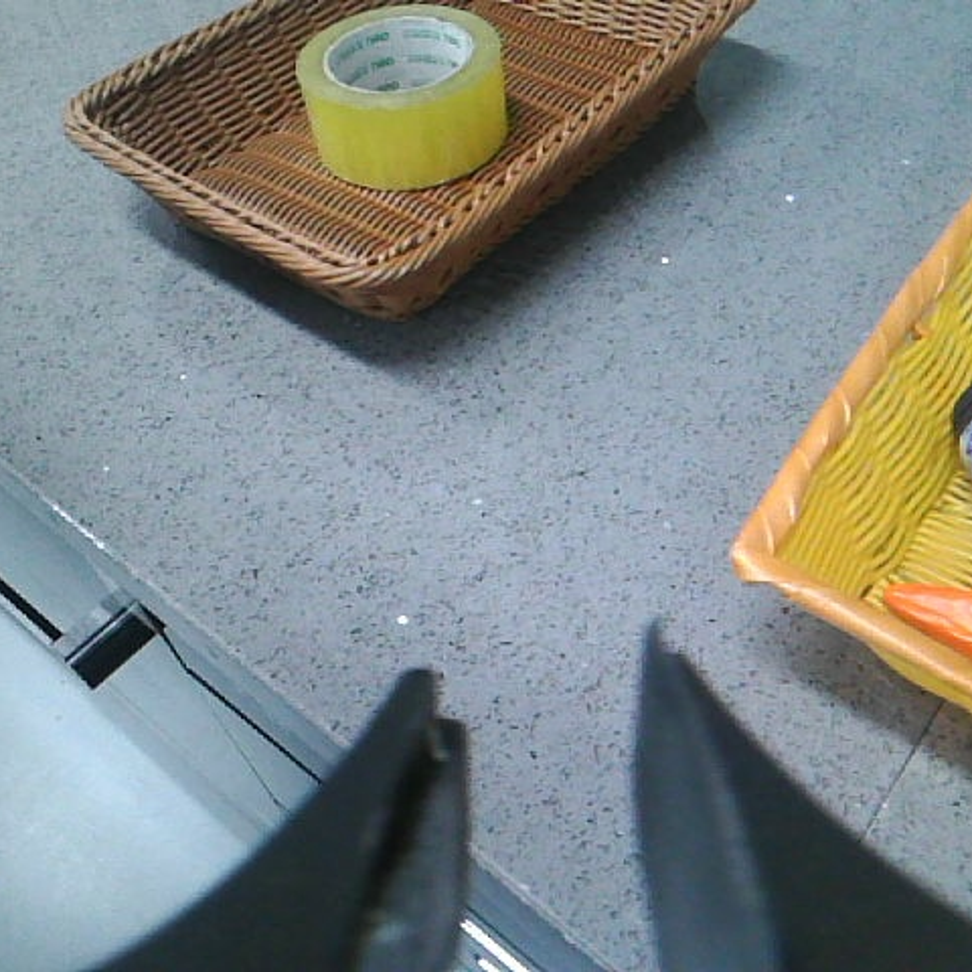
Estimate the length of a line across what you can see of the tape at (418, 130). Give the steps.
True span ≈ 10.5 cm
Edges: (306, 107), (504, 86)
Span in pixels = √((504 - 306)² + (107 - 86)²) = 199 px
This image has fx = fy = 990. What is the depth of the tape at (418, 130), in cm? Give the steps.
Depth = focal length · true span / span in pixels = 990 · 10.5 / 199 = 52.2 cm
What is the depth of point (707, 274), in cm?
50.7
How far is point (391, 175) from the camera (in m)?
0.535
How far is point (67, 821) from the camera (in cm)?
119.4
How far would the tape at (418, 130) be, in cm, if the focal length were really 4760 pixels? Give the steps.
Depth = focal length · true span / span in pixels = 4760 · 10.5 / 199 = 251.2 cm
